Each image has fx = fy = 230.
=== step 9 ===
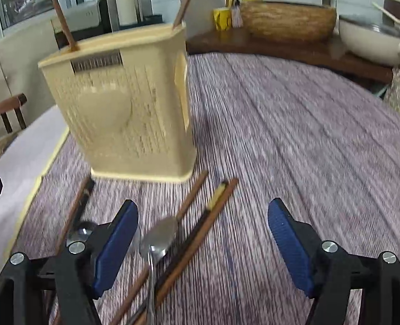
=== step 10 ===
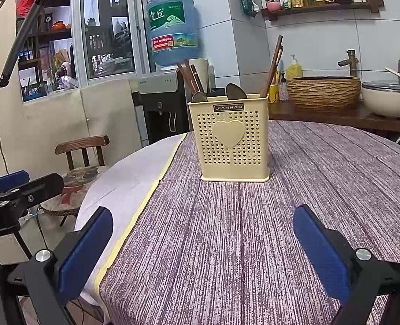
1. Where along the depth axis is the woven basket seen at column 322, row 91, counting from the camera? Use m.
0.80 m
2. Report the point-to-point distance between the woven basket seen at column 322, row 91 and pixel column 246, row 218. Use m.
0.75 m
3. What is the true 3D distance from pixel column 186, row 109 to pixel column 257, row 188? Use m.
0.74 m
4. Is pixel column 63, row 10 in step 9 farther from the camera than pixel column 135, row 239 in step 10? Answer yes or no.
yes
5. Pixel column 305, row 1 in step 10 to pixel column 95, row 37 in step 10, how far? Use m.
1.20 m
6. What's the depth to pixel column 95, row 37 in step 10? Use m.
1.01 m
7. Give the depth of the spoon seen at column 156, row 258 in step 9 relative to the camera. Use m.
0.17 m
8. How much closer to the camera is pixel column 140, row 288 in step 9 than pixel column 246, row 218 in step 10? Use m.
0.15 m
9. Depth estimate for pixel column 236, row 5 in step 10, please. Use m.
0.97 m
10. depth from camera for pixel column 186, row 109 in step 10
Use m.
1.05 m
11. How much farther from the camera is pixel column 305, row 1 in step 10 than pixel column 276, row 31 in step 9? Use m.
0.30 m
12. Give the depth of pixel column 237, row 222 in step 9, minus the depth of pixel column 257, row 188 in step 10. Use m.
-0.19 m
